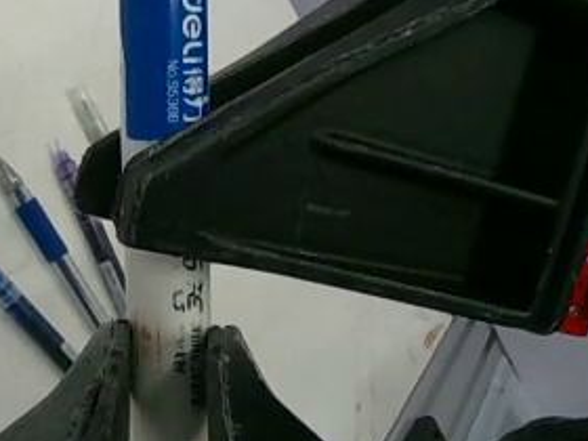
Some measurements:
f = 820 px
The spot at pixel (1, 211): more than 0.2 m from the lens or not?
Yes

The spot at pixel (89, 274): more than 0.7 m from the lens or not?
No

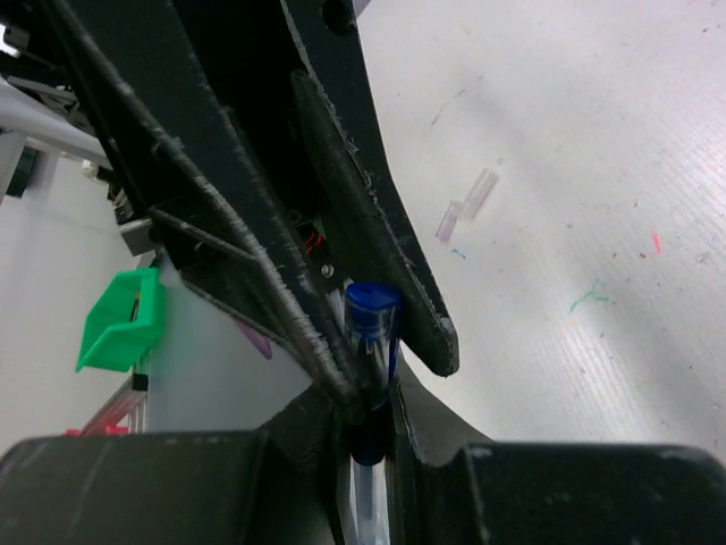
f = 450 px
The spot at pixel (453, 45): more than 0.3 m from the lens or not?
Yes

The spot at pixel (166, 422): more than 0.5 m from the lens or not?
Yes

